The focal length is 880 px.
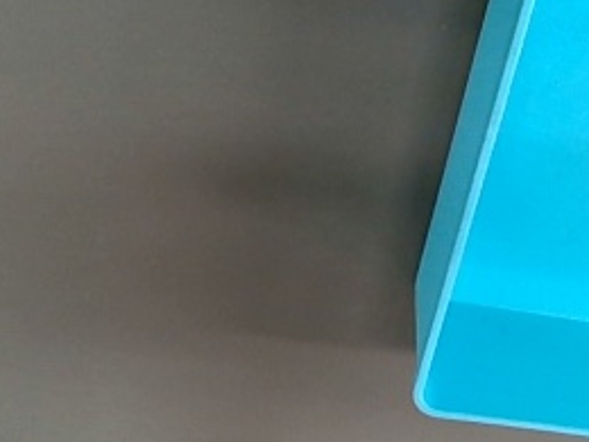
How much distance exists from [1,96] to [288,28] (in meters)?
0.16

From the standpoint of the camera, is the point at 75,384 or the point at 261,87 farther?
the point at 75,384

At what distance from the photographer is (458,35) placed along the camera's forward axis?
44.9 cm

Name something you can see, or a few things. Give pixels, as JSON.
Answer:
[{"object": "bin", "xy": [492, 177]}]

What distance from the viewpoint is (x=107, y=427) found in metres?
0.57

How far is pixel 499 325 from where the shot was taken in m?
0.51

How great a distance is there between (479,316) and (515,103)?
0.415 feet

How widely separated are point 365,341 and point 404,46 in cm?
18.2

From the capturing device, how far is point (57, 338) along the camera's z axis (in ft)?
1.76

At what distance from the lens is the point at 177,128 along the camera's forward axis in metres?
0.47

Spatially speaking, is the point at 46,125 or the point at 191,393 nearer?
the point at 46,125

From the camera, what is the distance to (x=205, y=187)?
490 millimetres

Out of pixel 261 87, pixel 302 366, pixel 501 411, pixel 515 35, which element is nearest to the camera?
pixel 515 35

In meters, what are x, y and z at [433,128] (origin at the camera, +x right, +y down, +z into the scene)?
(0.075, -0.049, 0.471)

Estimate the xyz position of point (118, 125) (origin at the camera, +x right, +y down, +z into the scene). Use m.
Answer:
(-0.093, -0.050, 0.474)

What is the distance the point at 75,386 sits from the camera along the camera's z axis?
1.812 feet

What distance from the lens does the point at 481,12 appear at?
44.3 cm

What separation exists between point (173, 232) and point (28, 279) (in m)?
0.09
